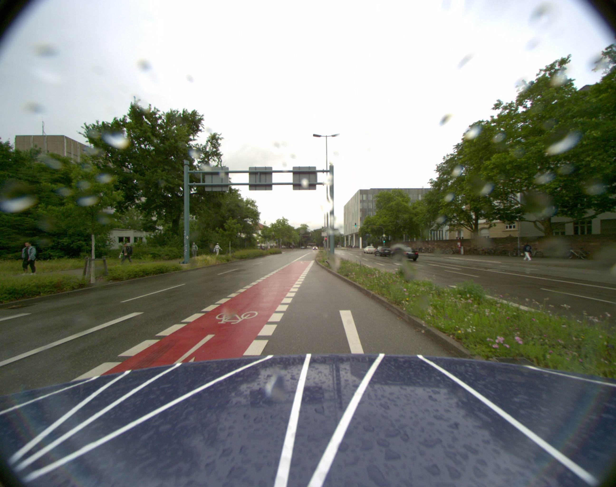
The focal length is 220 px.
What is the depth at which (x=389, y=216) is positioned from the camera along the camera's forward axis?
165ft

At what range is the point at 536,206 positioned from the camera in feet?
81.6

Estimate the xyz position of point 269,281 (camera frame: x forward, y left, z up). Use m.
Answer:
(10.18, 1.86, -1.67)

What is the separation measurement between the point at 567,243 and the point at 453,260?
9.21m

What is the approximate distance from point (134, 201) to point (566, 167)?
42799 mm

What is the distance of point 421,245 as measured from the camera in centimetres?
4085

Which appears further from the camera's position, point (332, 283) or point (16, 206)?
point (16, 206)

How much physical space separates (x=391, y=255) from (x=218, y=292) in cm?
2273

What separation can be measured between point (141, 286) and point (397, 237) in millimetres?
53408

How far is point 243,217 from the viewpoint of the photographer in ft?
139

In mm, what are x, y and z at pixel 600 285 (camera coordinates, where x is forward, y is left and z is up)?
(9273, -12485, -1715)

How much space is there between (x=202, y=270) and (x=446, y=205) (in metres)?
26.4

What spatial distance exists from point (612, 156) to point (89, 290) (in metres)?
30.5

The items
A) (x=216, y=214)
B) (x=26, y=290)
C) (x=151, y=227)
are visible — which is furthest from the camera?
(x=151, y=227)

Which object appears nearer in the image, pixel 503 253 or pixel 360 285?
pixel 360 285

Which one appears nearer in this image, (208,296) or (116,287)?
(208,296)

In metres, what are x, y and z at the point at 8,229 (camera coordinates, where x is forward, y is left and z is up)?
(16.80, 23.38, 1.27)

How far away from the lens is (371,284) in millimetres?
6960

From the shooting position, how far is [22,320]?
5.41 m

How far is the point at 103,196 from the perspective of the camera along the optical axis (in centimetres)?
924

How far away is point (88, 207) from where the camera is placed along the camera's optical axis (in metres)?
9.04

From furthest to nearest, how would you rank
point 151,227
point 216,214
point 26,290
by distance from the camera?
point 151,227 > point 216,214 > point 26,290

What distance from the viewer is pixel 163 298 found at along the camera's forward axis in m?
7.44
